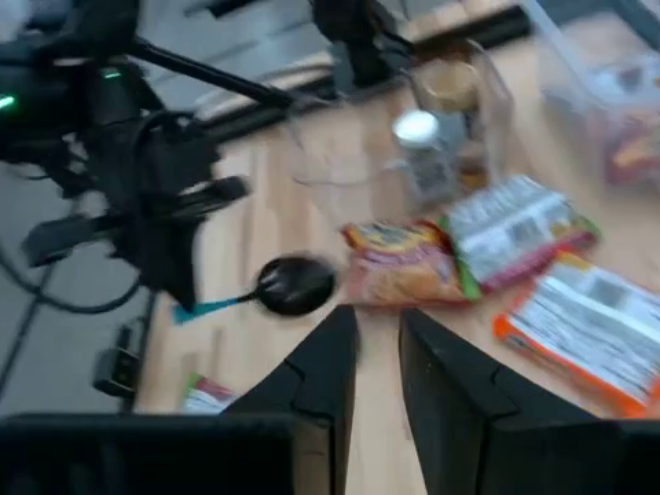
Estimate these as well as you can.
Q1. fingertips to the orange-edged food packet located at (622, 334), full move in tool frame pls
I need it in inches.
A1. Right 8.9 inches, then down 5.6 inches, then forward 8.9 inches

